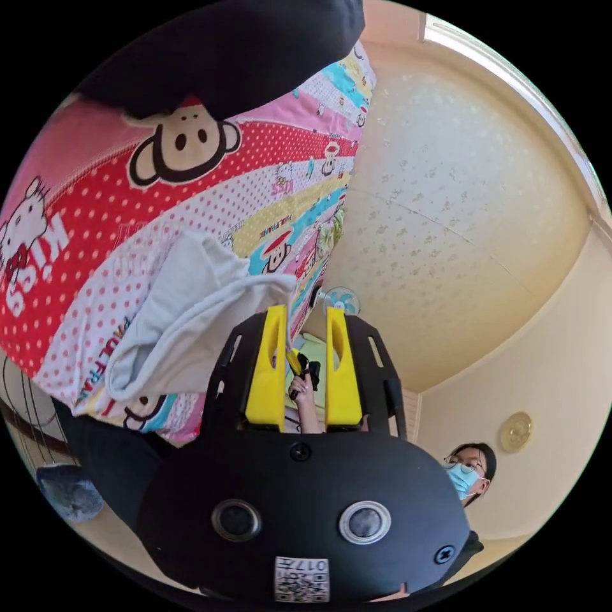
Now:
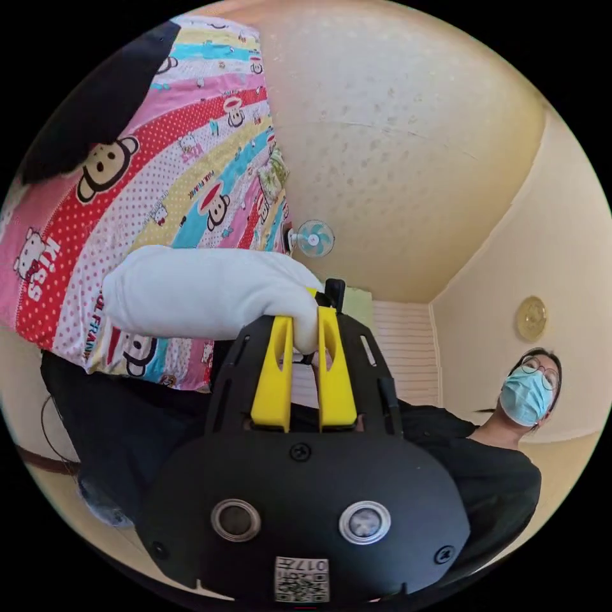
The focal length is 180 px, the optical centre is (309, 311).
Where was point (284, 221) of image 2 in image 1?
[318, 278]
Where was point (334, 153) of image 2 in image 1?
[390, 234]
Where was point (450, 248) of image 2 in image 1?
[458, 350]
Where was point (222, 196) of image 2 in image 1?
[286, 245]
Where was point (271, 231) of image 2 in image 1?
[306, 286]
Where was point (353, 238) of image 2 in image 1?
[373, 316]
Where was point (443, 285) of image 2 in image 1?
[439, 380]
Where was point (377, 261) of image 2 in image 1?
[386, 343]
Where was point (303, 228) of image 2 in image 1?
[333, 291]
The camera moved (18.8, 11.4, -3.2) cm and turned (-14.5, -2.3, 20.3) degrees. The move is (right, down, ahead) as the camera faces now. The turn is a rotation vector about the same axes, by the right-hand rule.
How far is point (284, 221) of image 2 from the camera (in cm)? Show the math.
In image 1: (318, 278)
Lens distortion: too large to triangulate
Depth ≈ 147.1 cm
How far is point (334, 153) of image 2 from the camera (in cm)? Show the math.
In image 1: (390, 234)
Lens distortion: too large to triangulate
Depth ≈ 102.2 cm
